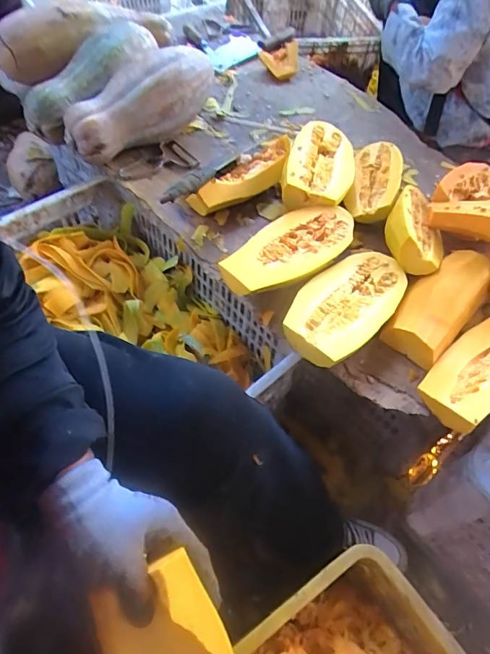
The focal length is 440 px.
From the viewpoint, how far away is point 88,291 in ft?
2.495

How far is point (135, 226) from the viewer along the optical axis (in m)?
0.848

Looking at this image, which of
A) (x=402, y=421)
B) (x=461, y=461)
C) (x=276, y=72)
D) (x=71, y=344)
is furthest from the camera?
(x=276, y=72)

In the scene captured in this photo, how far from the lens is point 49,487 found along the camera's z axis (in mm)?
352

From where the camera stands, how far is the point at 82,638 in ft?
2.134

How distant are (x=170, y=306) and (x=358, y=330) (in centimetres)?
36.7

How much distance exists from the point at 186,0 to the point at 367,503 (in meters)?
1.482

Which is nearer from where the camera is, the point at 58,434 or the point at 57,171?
the point at 58,434

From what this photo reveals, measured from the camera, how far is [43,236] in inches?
30.03

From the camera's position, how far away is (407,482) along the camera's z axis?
2.626ft

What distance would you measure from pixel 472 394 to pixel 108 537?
44.0 centimetres

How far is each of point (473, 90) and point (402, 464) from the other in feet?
2.732

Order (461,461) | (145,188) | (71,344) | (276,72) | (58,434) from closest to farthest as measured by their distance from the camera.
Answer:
(58,434) → (71,344) → (461,461) → (145,188) → (276,72)

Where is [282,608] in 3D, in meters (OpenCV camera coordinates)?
(0.040, 0.301, 0.467)

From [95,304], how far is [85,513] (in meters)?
0.472

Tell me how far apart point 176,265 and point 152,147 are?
23.9cm

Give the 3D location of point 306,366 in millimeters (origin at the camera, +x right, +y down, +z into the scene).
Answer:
(114, 73, 814)

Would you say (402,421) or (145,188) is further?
(145,188)

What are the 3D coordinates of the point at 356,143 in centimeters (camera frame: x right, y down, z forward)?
(23.7, -38.9, 92.9)

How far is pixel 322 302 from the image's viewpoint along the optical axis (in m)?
0.604

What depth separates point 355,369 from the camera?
1.953 ft

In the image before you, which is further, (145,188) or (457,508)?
(145,188)

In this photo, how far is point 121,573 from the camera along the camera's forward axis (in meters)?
0.333
